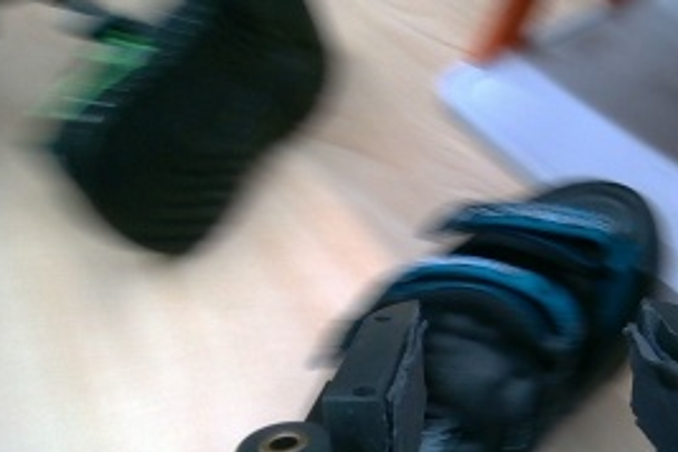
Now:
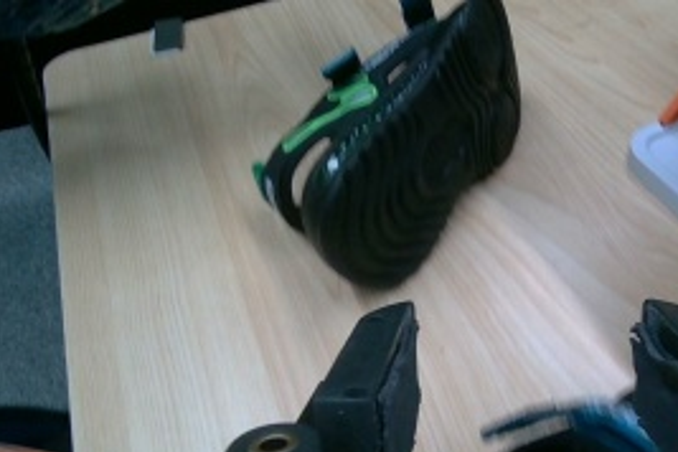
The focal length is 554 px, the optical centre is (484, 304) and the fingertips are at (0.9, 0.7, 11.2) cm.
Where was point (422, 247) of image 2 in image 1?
[213, 208]
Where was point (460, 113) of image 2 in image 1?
[243, 66]
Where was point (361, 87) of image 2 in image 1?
[127, 47]
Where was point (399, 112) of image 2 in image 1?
[166, 68]
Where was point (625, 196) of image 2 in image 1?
[439, 140]
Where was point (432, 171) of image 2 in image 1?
[215, 128]
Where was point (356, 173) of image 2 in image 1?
[121, 134]
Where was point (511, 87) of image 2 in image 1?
[304, 37]
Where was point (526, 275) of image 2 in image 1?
[328, 225]
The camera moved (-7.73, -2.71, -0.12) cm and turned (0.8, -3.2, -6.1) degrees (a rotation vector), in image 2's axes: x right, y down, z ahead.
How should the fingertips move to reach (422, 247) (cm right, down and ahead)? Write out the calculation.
In image 1: (213, 208)
Lens distortion: small
With the camera's turn undone = (213, 208) rotated by (-0.8, 3.2, 6.1) degrees = (262, 192)
Disparity in x = 262 - 422 = -160 px
Pixels from centre = 262 - 484 = -222 px
Depth = (focal length * move right - pixels from centre * move ahead) / disparity = (554 * (-7.73) - (-222) * (-0.12)) / (-160) = (-4282.42 - 26.64) / (-160) = -4309.06 / (-160) = 26.9 cm
Right of the camera = (x - centre x) * depth / focal length = (422 - 484) * 26.9 / 554 = -3.0 cm
Down from the camera = (y - centre y) * depth / focal length = (247 - 304) * 26.9 / 554 = -2.8 cm
From the fingertips = (right, down, depth) - fingertips = (-3.0, -2.8, 26.9) - (0.9, 0.7, 11.2) = (-3.9, -3.5, 15.7) cm
Between the fingers? no
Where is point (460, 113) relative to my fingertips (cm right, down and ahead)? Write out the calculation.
In image 1: (243, 66)
Lens distortion: small
With the camera's turn undone = (243, 66) rotated by (-0.8, 3.2, 6.1) degrees = (305, 58)
Disparity in x = 305 - 460 = -155 px
Pixels from centre = 305 - 484 = -179 px
Depth = (focal length * move right - pixels from centre * move ahead) / disparity = (554 * (-7.73) - (-179) * (-0.12)) / (-155) = (-4282.42 - 21.48) / (-155) = -4303.9 / (-155) = 27.8 cm
Right of the camera = (x - centre x) * depth / focal length = (460 - 484) * 27.8 / 554 = -1.2 cm
Down from the camera = (y - centre y) * depth / focal length = (113 - 304) * 27.8 / 554 = -9.6 cm
From the fingertips = (right, down, depth) - fingertips = (-1.2, -9.6, 27.8) - (0.9, 0.7, 11.2) = (-2.1, -10.3, 16.6) cm
Between the fingers? no
